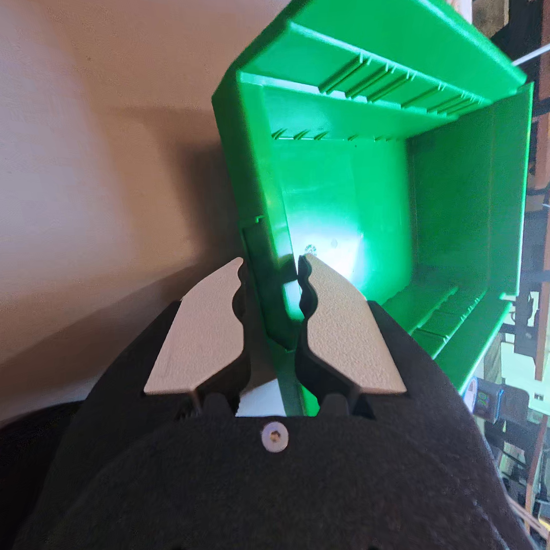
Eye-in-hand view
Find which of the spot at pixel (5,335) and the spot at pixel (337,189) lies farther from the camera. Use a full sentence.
Of the spot at pixel (5,335) and the spot at pixel (337,189), the more remote from the camera is the spot at pixel (337,189).
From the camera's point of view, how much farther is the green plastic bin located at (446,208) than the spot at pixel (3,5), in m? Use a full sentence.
The green plastic bin located at (446,208) sits deeper in the scene than the spot at pixel (3,5), by 0.191 metres.
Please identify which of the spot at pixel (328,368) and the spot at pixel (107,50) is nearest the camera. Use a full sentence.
Of the spot at pixel (107,50) and the spot at pixel (328,368), the one nearer the lens is the spot at pixel (328,368).
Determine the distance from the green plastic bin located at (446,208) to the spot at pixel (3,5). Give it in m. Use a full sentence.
The direct distance between the green plastic bin located at (446,208) and the spot at pixel (3,5) works out to 0.373 metres.
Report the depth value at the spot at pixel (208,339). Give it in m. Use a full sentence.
Relative to the camera, the spot at pixel (208,339) sits at a depth of 0.077 metres.
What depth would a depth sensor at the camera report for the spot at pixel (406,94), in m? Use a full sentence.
In camera coordinates, the spot at pixel (406,94) has a depth of 0.165 metres.
